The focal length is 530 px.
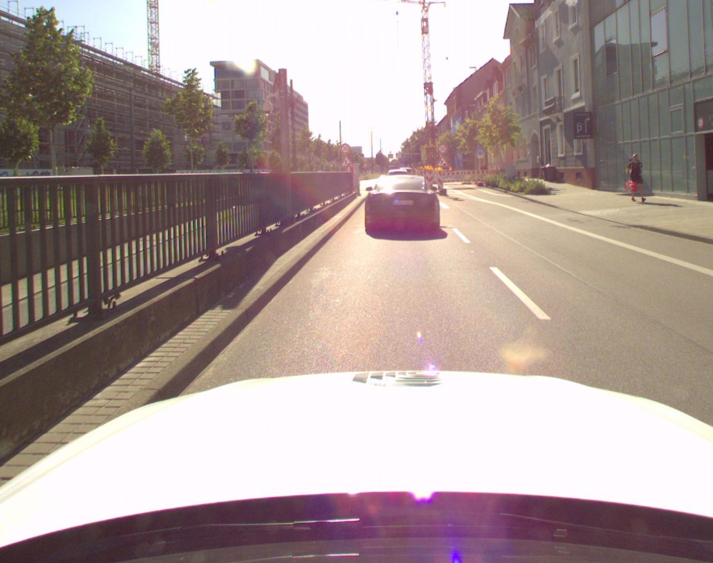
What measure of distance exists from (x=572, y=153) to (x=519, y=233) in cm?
2258

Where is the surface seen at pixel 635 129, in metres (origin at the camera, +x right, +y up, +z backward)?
(13.20, 6.97, -23.50)

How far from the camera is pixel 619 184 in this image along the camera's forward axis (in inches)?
1030

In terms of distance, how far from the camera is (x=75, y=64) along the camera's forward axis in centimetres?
1348

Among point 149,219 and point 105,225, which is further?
point 149,219

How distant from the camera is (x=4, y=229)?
3047 millimetres

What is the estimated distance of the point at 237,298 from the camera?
19.9 ft

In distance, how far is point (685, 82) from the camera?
18.8 metres

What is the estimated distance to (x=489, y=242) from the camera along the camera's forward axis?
37.0ft

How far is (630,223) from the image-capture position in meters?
14.6

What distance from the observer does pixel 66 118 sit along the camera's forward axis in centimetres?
1398

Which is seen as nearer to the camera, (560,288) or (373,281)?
(560,288)

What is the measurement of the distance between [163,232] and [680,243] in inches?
405

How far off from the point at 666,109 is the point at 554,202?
5.93 metres

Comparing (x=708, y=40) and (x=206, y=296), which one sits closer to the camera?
(x=206, y=296)

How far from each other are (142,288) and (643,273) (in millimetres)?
6780

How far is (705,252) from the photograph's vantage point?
9.61 m

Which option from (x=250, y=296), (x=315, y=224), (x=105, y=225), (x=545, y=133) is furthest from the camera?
(x=545, y=133)

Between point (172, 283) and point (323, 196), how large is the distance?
10.9m

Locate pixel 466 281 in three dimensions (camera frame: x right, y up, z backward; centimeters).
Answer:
(156, 2, -757)

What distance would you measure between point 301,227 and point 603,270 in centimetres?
576

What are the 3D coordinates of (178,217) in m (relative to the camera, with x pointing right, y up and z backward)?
(-1.78, 0.65, -5.45)

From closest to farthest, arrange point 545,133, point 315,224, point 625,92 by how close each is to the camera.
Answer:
point 315,224 → point 625,92 → point 545,133
